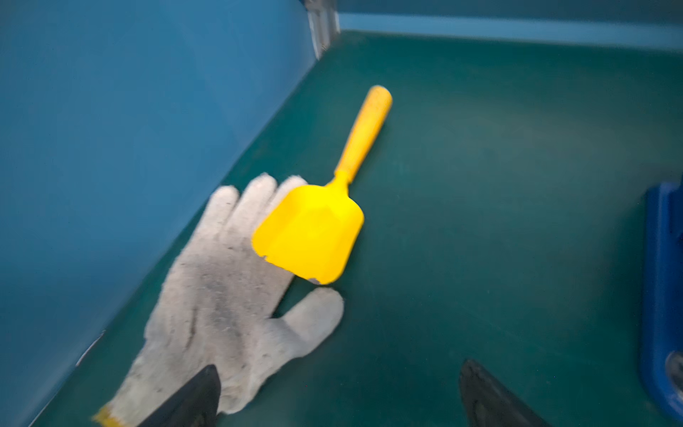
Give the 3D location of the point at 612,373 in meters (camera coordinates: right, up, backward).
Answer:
(0.157, -0.076, -0.136)

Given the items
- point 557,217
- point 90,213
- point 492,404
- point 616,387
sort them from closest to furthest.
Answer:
point 492,404, point 616,387, point 557,217, point 90,213

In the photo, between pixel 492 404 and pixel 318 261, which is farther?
pixel 318 261

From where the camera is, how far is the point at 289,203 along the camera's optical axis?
0.19m

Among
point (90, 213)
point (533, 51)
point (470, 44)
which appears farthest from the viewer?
point (470, 44)

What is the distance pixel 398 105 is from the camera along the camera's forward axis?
0.27 m

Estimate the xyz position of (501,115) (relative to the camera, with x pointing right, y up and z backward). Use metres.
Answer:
(0.166, 0.107, -0.241)

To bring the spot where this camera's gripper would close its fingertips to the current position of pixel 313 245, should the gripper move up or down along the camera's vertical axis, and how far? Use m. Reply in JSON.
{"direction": "up", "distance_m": 0.040}

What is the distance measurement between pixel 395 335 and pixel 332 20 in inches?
17.06

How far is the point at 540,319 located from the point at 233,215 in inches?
9.49

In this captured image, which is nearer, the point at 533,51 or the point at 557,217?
the point at 557,217

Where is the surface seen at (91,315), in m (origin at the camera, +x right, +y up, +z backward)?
(-0.222, -0.072, -0.215)

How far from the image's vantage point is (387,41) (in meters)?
0.34

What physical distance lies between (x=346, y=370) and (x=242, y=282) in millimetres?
96

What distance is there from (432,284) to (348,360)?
7.6 cm

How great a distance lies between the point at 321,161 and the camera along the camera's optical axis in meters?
0.24

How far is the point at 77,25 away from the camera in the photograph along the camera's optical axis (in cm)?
18.5

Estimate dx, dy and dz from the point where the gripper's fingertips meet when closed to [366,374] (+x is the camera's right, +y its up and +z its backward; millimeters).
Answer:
(20, -35, -58)

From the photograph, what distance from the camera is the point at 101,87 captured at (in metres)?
0.21

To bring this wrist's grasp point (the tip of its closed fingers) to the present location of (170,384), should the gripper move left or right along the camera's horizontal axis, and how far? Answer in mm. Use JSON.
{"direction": "left", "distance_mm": 105}

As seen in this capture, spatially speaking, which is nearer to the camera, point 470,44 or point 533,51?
point 533,51

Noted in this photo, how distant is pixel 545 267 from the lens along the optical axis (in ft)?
0.55

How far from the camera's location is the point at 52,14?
0.571ft

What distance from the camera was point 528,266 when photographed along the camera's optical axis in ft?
0.55

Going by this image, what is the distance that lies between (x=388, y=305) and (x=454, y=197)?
10.5cm

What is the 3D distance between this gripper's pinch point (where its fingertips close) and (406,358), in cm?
7.8

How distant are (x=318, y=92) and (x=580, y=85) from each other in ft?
0.92
